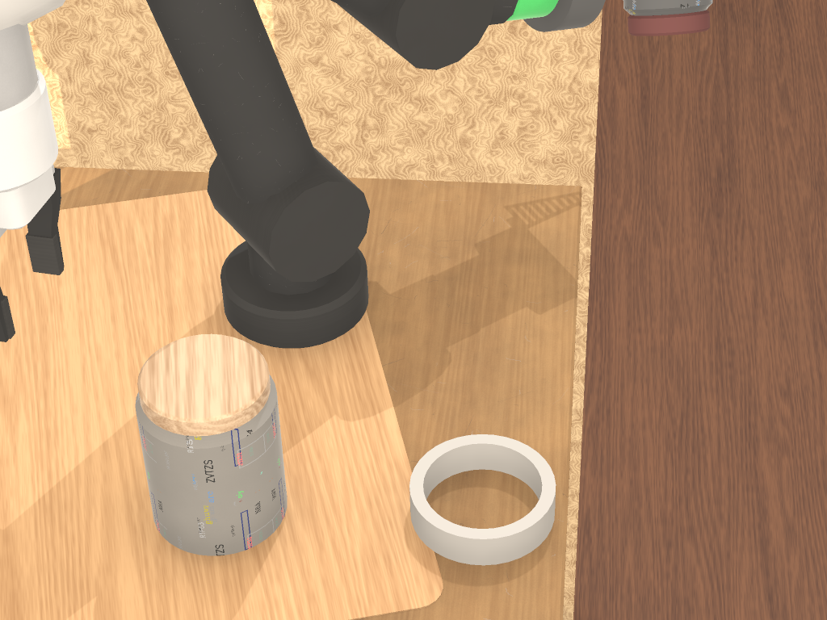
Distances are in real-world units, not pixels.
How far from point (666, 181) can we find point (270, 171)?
4.745 feet

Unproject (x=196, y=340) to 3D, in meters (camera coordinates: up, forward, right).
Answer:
(-0.019, 1.158, -0.135)

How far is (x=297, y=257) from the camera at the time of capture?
128.1cm

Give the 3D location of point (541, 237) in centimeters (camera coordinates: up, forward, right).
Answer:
(5.5, 142.5, 9.8)

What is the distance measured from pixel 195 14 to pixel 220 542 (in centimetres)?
32.8

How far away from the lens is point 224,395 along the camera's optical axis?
3.672 ft

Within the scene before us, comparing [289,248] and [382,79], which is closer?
[289,248]

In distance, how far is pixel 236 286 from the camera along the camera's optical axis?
1.33 meters

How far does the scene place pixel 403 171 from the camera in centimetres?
163.7

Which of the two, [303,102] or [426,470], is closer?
[426,470]

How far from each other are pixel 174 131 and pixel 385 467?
1.673 feet

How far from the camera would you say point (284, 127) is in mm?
1231

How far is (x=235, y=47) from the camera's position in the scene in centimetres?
116.9

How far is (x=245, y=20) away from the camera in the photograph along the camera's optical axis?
1.17 meters

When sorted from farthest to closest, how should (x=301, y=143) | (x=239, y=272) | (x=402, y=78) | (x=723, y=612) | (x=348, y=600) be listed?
(x=723, y=612)
(x=402, y=78)
(x=239, y=272)
(x=301, y=143)
(x=348, y=600)

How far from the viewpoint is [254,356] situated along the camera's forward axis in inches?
45.09
